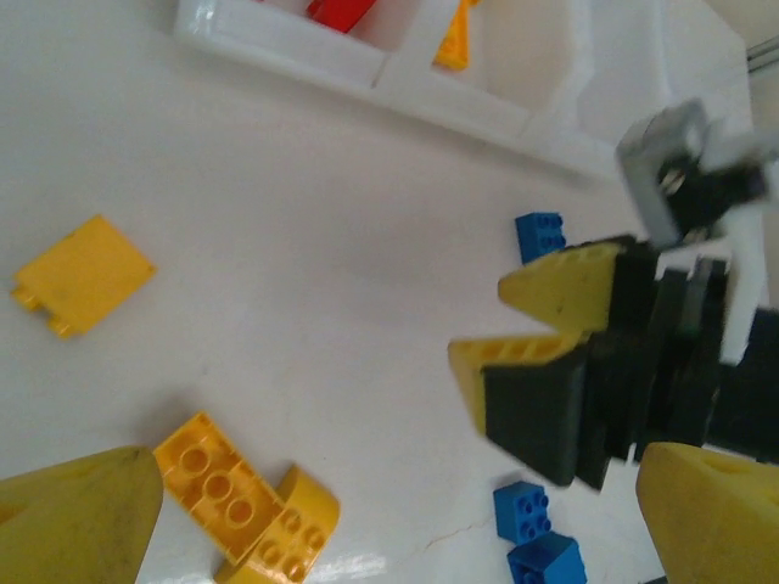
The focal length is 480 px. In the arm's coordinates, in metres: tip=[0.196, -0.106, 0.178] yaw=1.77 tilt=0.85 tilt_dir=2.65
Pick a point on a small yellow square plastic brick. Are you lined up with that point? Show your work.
Small yellow square plastic brick: at (88, 274)
Going straight down, the gripper lands at: (206, 417)
Error right in the picture ≈ -0.050 m
Error up in the picture ≈ 0.058 m
Picture right, in the arm's axes = (cos(yaw), sin(yaw)) = (cos(1.77), sin(1.77)) = (-0.198, 0.980)
Picture up, in the arm's axes = (-sin(yaw), cos(yaw)) = (-0.980, -0.198)
Move = error right × picture right + error up × picture up = -0.050 × (-0.198, 0.980) + 0.058 × (-0.980, -0.198) = (-0.047, -0.060) m
Target = tip + move = (0.196, -0.106) + (-0.047, -0.060) = (0.149, -0.166) m
Distance to move = √((-0.047)² + (-0.060)²) = 0.076 m
Lined up (within 0.02 m)? 0.076 ≥ 0.02, so no
